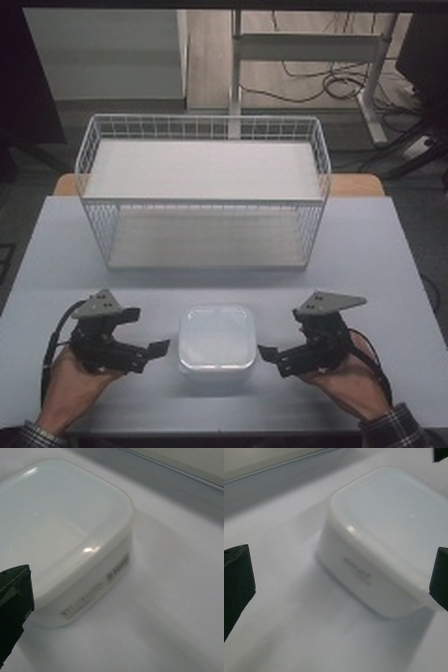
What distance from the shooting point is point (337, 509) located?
0.536 ft

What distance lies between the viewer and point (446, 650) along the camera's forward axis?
0.183m

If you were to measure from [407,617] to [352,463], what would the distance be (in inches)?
9.74

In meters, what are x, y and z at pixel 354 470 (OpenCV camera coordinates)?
(0.027, -0.136, 0.311)

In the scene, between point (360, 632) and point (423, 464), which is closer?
point (360, 632)

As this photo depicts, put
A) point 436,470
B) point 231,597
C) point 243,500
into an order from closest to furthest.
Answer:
point 231,597, point 243,500, point 436,470

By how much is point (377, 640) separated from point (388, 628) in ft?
0.054

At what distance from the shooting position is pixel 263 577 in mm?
169

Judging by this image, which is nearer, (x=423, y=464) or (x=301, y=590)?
(x=301, y=590)

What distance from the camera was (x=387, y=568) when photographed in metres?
0.150

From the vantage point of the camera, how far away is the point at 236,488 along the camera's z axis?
0.712 ft

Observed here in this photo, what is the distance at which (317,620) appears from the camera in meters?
0.162

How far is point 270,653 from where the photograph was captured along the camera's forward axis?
13.8 centimetres

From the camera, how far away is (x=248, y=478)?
0.760 feet

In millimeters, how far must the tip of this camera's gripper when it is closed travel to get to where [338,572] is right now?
76

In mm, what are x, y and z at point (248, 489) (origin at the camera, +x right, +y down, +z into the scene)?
(-98, -79, 222)

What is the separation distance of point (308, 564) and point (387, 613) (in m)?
0.084

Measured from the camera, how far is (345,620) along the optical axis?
0.170 meters

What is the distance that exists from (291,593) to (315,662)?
5.6cm

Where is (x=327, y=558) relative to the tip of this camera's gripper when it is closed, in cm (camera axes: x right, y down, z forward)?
(-1.3, -0.3, 7.6)

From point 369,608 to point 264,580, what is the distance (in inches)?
3.71

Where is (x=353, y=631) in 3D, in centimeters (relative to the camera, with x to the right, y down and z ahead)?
(1.4, 5.8, 16.6)

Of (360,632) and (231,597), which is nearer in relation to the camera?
(231,597)

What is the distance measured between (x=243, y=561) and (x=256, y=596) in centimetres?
8.1

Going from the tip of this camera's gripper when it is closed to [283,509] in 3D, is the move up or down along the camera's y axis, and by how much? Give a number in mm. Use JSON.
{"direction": "up", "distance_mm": 58}

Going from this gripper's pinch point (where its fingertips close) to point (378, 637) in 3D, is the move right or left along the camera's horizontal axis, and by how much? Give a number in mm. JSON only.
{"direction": "right", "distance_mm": 29}

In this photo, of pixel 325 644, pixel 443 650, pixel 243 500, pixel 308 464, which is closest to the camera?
pixel 325 644
